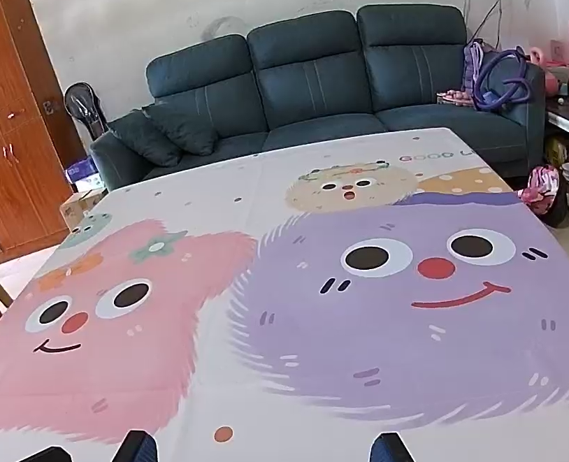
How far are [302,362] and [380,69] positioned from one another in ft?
6.558

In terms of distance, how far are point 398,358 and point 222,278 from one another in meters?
0.189

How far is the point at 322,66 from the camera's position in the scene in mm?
2070

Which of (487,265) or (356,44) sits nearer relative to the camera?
(487,265)

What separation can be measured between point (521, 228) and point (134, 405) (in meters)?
0.379

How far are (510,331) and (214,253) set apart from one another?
11.50 inches

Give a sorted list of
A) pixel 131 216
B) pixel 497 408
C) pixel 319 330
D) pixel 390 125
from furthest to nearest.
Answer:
pixel 390 125 → pixel 131 216 → pixel 319 330 → pixel 497 408

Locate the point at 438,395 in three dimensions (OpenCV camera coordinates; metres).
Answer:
(0.100, 0.100, 0.248)

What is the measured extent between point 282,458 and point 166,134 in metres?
1.773

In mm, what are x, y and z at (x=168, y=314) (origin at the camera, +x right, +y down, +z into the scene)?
(-104, 73, 375)

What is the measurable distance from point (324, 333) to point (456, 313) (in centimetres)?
10.2

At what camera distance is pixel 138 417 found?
0.279 metres

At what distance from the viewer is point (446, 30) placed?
197.2 cm

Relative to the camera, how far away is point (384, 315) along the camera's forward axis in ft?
1.047

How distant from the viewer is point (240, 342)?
32.6cm

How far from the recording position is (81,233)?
567 mm

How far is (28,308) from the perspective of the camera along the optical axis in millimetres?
441

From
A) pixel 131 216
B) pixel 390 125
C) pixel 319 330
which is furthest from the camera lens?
pixel 390 125

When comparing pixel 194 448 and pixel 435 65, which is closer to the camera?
pixel 194 448

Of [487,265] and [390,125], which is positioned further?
[390,125]

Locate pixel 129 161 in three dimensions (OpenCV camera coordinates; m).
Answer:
(-0.651, -0.322, 1.766)

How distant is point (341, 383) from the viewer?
27.4cm

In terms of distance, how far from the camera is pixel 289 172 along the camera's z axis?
57.2 cm
